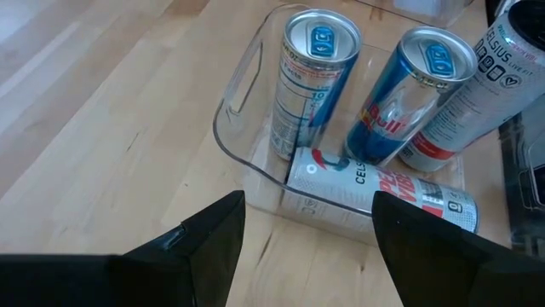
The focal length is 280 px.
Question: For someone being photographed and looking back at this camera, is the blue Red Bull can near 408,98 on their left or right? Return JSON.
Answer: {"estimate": "left"}

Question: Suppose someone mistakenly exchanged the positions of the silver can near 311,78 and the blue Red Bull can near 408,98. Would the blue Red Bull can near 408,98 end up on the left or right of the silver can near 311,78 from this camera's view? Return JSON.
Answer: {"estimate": "left"}

